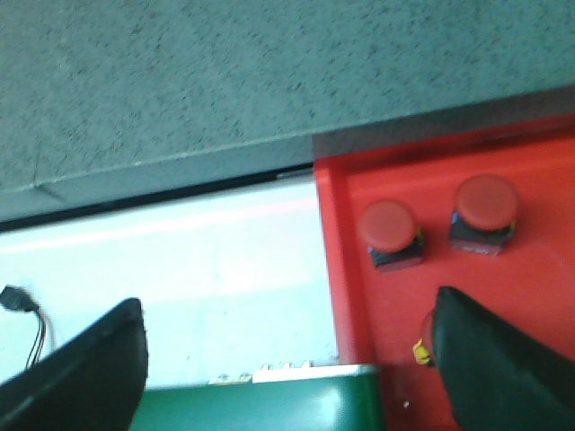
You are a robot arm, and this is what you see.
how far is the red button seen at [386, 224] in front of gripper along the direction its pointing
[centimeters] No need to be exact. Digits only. 17
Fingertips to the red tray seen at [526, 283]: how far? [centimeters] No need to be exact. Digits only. 27
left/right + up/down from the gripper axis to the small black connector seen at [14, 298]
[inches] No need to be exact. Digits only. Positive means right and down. -10, 7
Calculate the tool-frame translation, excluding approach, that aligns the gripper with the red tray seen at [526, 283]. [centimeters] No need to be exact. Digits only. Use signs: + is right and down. 17, 10
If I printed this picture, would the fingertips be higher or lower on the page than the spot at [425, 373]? higher
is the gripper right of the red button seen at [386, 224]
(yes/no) no
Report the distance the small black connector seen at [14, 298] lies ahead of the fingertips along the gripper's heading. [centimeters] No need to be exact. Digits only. 27
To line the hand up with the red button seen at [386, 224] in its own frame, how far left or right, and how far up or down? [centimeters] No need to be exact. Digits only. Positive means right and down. 6, 4
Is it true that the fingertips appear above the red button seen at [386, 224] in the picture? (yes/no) no
